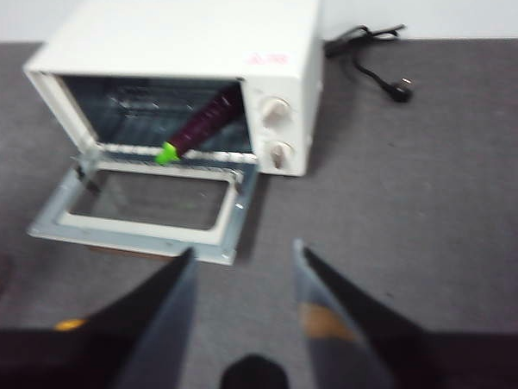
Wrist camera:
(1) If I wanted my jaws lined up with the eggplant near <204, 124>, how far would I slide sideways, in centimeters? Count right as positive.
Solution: -5.9
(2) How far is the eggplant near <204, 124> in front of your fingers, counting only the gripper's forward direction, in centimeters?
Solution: 40.3
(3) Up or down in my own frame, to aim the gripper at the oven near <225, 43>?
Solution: up
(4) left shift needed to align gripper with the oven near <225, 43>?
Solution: yep
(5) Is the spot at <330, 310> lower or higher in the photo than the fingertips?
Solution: lower
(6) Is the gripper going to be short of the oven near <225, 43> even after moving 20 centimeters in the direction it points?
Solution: yep
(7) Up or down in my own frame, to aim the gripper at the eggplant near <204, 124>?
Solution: down
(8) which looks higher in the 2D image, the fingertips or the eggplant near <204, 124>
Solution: the eggplant near <204, 124>
